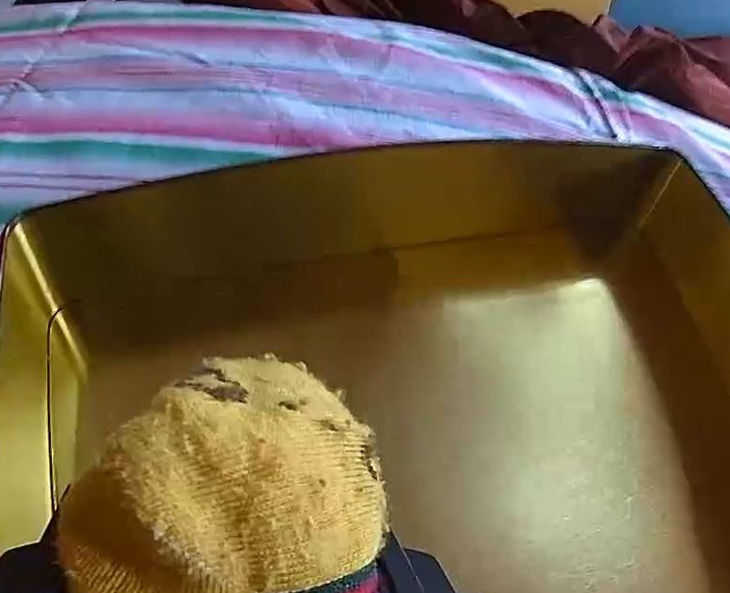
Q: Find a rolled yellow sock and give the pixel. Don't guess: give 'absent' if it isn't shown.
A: (219, 554)
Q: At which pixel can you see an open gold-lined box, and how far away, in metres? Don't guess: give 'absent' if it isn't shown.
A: (576, 403), 0.206 m
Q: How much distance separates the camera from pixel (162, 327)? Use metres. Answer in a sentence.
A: The depth of pixel (162, 327) is 0.194 m.
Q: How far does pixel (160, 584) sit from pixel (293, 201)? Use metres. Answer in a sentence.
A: The vector from pixel (293, 201) to pixel (160, 584) has a length of 0.144 m.
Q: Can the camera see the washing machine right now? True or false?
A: False.
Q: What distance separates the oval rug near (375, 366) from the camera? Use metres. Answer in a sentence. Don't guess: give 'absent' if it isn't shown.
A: absent
